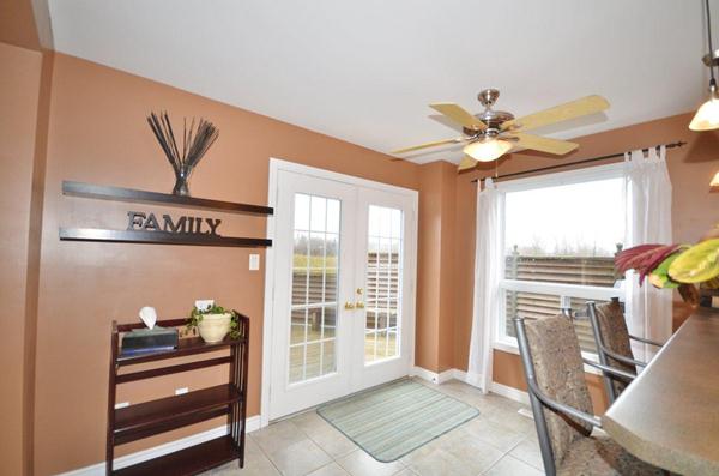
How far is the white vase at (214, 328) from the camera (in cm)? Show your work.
Edge pixels: (197, 328), (230, 328)
True size ≈ 22.6 cm
Size in the image = 230 - 197 = 33 px
Focal length ≈ 320 px
Distance = focal length × true size / size in the image = 320 × 22.6 / 33 = 219.2 cm
